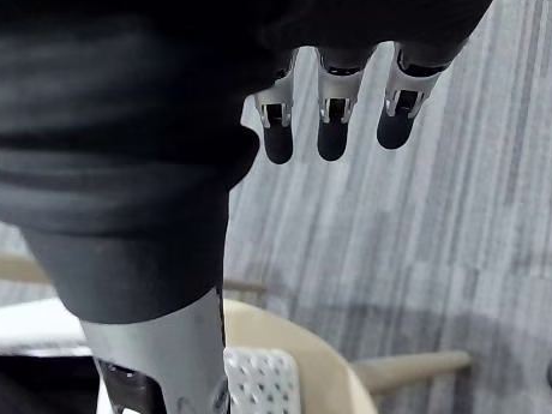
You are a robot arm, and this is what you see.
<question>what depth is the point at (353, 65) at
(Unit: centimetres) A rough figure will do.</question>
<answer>roughly 12 cm</answer>
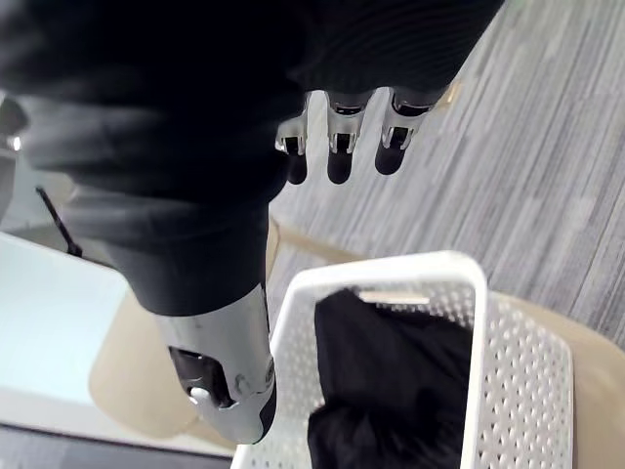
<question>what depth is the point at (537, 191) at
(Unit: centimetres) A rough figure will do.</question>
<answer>roughly 71 cm</answer>
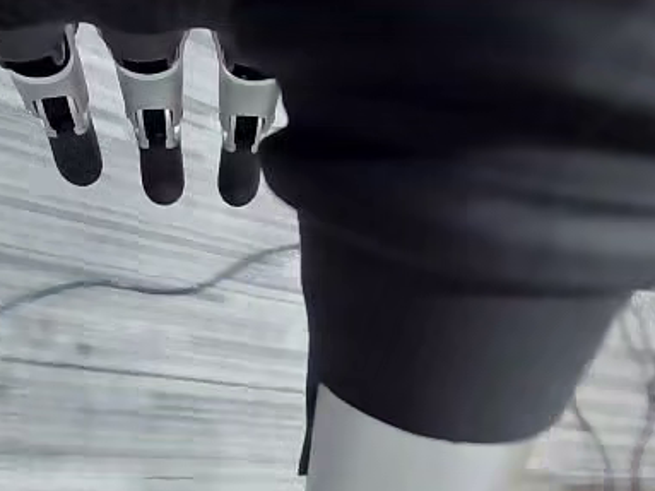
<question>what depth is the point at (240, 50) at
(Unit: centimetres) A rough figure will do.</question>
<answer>roughly 7 cm</answer>
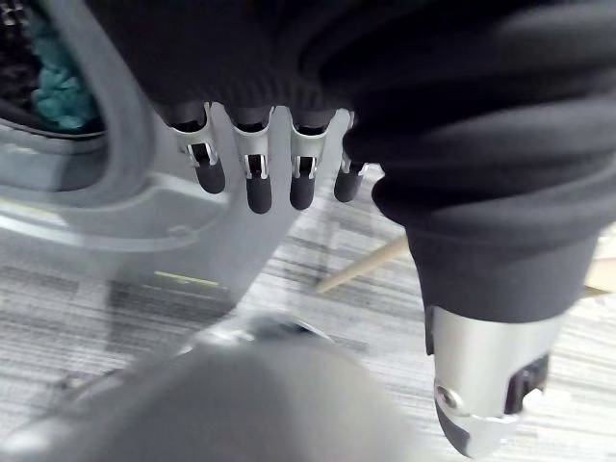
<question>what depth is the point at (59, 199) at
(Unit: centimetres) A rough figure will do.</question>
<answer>roughly 24 cm</answer>
